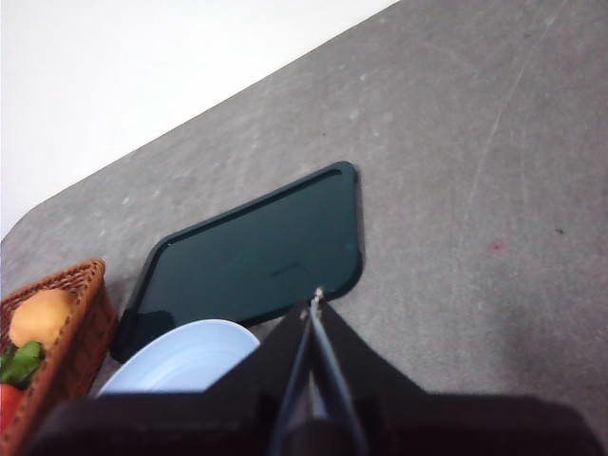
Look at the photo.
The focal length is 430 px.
**Assuming camera axes x right, y up, z backward, what's the position vector of the small green vegetable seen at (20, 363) with respect to the gripper fingertips, in cm?**
(-27.2, -9.8, -27.6)

